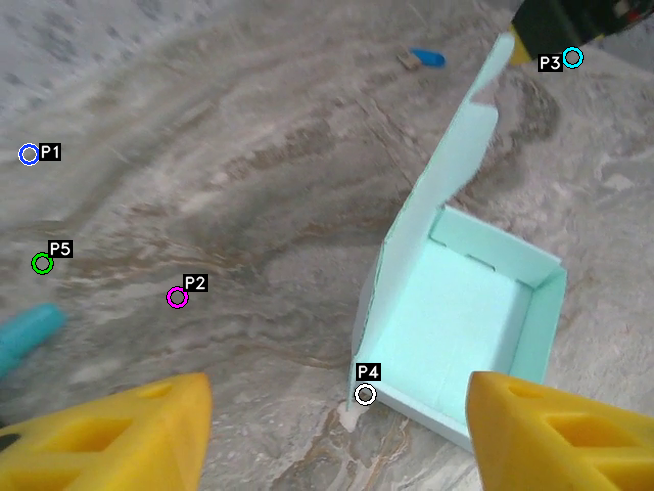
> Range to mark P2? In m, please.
Approximately 0.310 m.
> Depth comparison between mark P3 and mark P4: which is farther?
Mark P3.
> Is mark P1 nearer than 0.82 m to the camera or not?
Yes.
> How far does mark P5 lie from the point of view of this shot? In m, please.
Approximately 0.315 m.
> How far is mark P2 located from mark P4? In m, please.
Approximately 0.160 m.
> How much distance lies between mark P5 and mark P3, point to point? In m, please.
Approximately 0.642 m.
